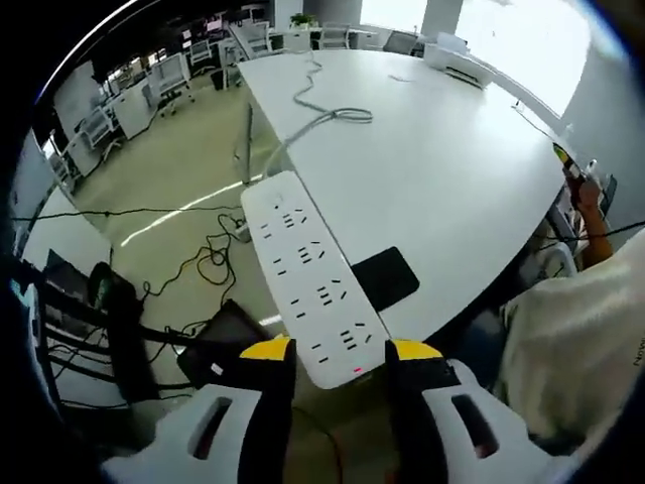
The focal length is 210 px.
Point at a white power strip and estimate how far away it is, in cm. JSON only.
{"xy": [337, 328], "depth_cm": 16.1}
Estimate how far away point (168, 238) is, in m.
0.992
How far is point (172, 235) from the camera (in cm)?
100.3
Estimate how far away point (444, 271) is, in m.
0.203
